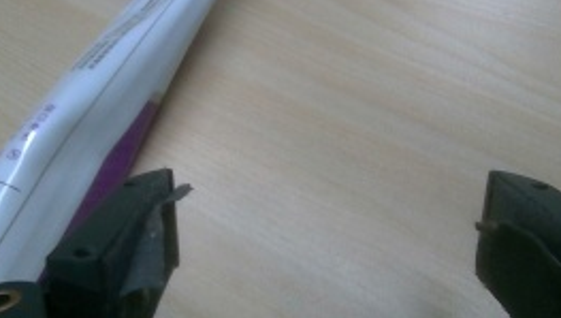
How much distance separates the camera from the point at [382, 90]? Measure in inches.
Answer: roughly 6.6 in
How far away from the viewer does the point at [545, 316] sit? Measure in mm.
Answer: roughly 74 mm
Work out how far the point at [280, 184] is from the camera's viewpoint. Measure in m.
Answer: roughly 0.151 m
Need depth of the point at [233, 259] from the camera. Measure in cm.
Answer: roughly 13.9 cm
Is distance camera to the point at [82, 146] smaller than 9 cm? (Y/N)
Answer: N
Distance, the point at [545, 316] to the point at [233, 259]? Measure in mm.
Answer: roughly 87 mm
